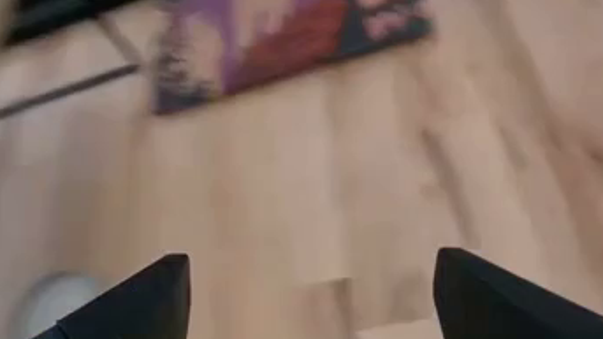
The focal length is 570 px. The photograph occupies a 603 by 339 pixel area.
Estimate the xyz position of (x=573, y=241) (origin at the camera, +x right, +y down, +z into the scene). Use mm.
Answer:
(137, 37, 296)

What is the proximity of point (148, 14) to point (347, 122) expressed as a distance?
0.244 m

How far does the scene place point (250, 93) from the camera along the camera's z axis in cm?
42.3

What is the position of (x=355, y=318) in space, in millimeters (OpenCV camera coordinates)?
(29, 81, 308)

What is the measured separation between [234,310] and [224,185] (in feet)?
0.296

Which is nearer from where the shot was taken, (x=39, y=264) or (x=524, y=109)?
(x=524, y=109)

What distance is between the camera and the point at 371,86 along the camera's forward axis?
39.2 cm

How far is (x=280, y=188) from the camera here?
0.369 meters

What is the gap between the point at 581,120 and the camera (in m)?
0.332

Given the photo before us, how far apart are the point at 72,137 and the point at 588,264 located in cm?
38.0

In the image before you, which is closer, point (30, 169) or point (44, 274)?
point (44, 274)

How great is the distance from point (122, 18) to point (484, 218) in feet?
1.255

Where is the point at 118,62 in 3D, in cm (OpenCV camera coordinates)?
(-16.2, -9.5, 49.6)

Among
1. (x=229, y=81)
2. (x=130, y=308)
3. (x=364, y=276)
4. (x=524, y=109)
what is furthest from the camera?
(x=229, y=81)

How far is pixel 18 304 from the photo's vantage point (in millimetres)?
383

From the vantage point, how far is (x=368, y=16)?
1.362 ft

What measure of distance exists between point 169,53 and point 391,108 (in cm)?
19.6

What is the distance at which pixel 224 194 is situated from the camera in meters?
0.381

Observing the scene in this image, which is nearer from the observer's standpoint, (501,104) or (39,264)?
(501,104)

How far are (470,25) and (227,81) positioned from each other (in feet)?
0.577

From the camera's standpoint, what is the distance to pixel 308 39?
423mm

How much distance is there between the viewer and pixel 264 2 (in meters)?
0.459

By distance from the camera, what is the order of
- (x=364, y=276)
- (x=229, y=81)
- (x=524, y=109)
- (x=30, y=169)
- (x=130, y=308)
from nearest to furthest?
1. (x=130, y=308)
2. (x=364, y=276)
3. (x=524, y=109)
4. (x=229, y=81)
5. (x=30, y=169)
